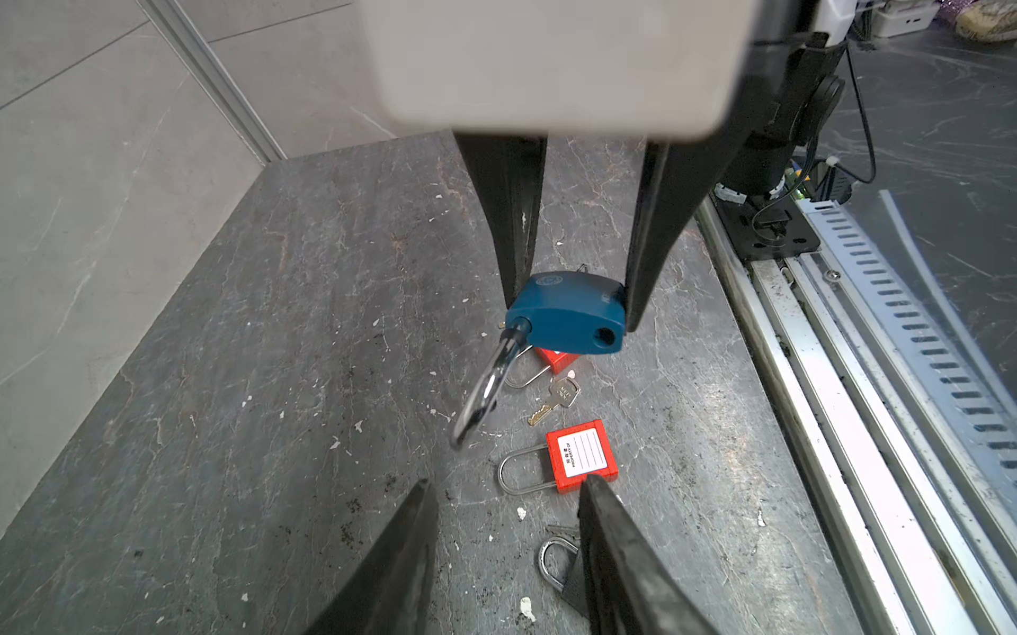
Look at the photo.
To touch the key near <563, 387>, would the camera have to travel farther than the blue padlock is from it?
[A] yes [B] no
-> [A] yes
If someone said the blue padlock is nearer the camera than the key near <563, 387>, would they be right or wrong?
[A] wrong [B] right
-> [B] right
